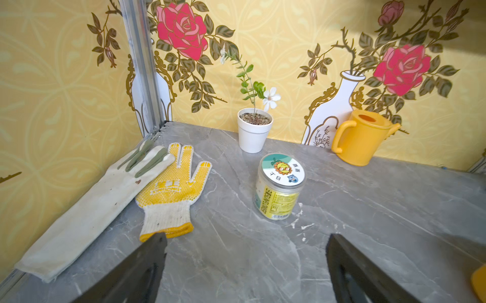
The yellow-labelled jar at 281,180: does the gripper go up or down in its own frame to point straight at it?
Move the gripper down.

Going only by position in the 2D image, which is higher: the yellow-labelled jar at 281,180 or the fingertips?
The yellow-labelled jar at 281,180 is higher in the 2D image.

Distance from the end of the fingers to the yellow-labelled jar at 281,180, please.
Around 17.9 cm to the yellow-labelled jar at 281,180.

